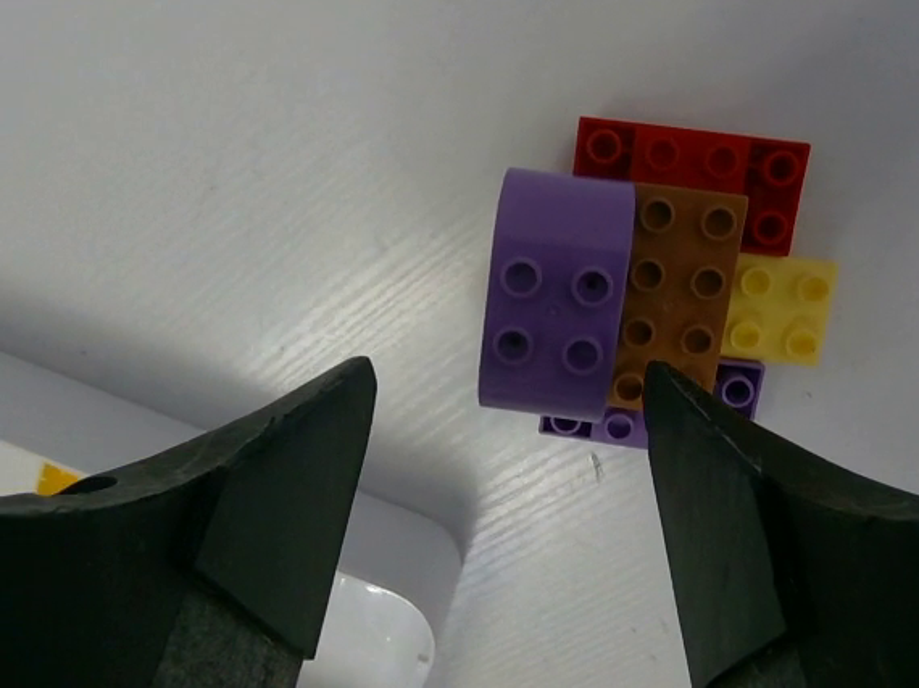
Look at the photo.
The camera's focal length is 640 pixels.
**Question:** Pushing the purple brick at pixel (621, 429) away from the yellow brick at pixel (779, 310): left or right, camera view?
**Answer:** Left

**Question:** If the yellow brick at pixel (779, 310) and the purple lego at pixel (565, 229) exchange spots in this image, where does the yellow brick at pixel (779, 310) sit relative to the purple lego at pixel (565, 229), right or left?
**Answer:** Left

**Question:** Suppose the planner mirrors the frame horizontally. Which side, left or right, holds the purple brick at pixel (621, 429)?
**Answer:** Left

